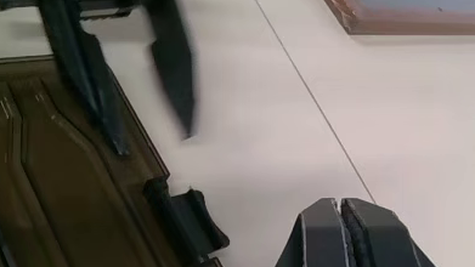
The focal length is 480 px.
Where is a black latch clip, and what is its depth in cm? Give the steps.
Location: (190, 222)
Edge pixels: (163, 179), (208, 257)
Apparent size = sqrt((208 - 163)^2 + (257 - 179)^2) = 90 px
Real size ≈ 4.4 cm
Distance from the camera = focal length * real size / apparent size = 480 * 4.4 / 90 = 23.5 cm
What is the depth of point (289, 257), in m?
0.076
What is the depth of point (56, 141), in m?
0.223
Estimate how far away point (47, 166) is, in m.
0.215
